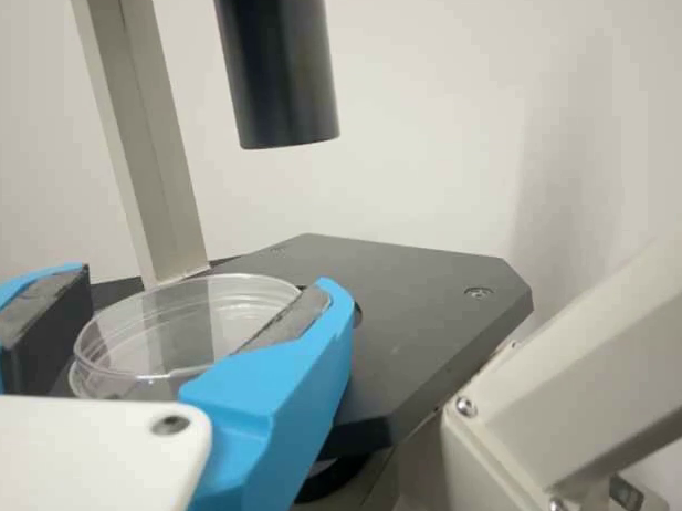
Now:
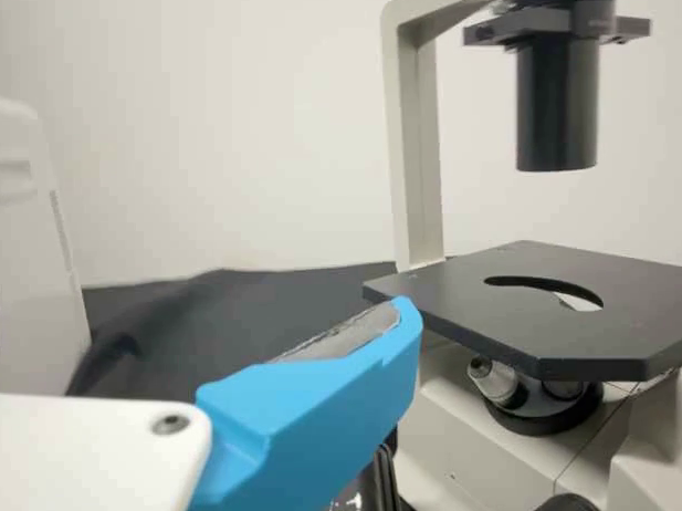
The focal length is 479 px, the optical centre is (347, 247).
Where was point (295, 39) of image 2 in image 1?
out of view
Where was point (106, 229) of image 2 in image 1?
out of view
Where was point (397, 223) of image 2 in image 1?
[131, 225]
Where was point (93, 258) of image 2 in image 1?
out of view
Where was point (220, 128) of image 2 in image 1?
out of view
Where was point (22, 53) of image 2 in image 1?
out of view
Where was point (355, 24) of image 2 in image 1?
out of view
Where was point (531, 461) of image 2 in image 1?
out of view
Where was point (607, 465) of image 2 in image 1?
out of view
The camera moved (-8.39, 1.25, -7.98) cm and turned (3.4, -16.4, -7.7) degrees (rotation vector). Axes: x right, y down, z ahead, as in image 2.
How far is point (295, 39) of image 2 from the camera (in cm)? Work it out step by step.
In image 1: out of view, so can't triangulate
Depth ≈ 96.1 cm
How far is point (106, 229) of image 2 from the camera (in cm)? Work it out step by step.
In image 1: out of view, so can't triangulate
Depth ≈ 110.8 cm
